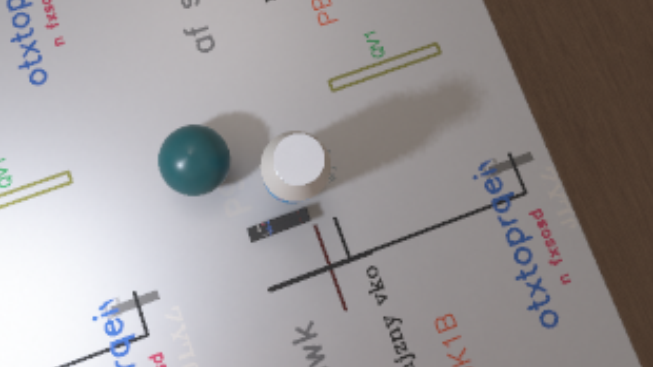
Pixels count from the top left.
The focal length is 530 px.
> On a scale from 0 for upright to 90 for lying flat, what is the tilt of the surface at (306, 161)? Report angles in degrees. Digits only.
90
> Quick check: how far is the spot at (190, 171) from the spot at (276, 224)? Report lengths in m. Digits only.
0.086
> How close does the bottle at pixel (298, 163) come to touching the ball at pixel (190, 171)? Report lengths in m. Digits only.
0.026
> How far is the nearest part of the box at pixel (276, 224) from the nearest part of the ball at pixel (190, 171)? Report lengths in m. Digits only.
0.041
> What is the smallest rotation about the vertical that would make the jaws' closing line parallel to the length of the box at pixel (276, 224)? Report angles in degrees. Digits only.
18
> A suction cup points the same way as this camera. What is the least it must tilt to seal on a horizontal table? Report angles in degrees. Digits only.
7
